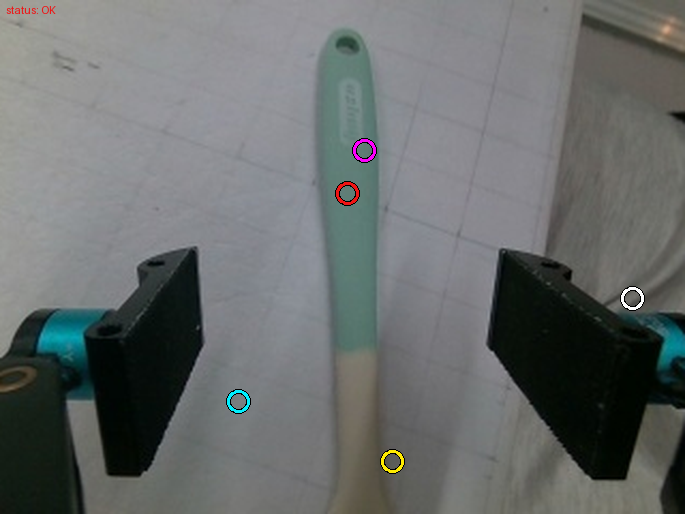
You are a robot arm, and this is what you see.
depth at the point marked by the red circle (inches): 5.5
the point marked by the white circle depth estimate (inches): 9.6
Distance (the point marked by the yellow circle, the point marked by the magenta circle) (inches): 3.5
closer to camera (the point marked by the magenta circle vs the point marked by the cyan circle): point marked by the cyan circle
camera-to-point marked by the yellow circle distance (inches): 4.9
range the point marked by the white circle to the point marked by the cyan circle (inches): 8.3
